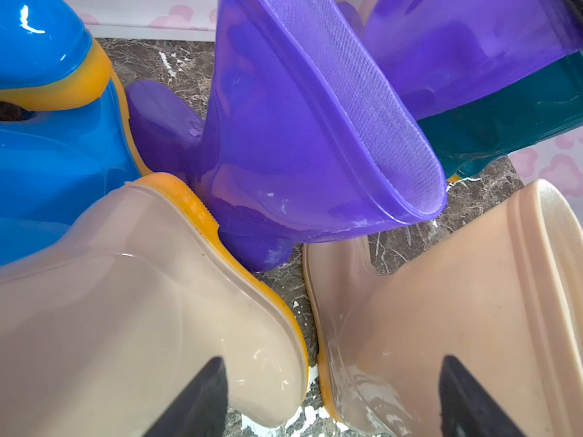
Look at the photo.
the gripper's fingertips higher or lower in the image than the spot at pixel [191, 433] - higher
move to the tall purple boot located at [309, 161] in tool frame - left 0.5 in / up 0.9 in / forward 3.8 in
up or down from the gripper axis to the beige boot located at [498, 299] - down
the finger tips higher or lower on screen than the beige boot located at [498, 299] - lower
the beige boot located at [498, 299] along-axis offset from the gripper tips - 2.9 in
